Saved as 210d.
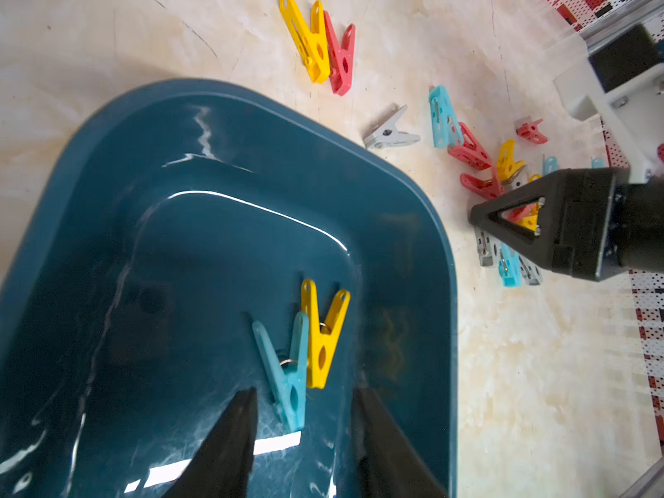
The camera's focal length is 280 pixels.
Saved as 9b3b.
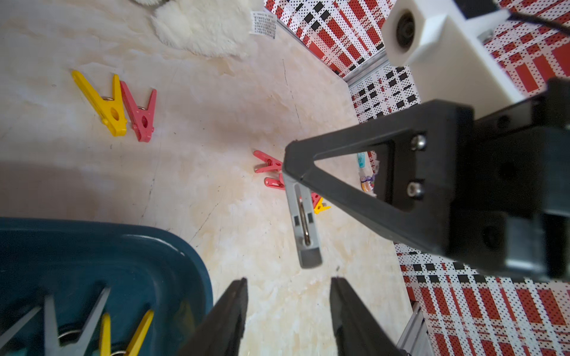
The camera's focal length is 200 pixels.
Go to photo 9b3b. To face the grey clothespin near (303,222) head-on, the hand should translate 8 millimetres right and 23 millimetres up.
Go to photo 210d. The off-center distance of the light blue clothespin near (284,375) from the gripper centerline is 9 millimetres left.
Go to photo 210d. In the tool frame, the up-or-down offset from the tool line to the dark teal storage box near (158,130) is 78 millimetres up.
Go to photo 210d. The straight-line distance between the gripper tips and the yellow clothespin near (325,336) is 65 millimetres.
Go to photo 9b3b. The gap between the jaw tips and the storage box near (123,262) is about 137 millimetres.
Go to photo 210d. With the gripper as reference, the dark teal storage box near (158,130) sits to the left.
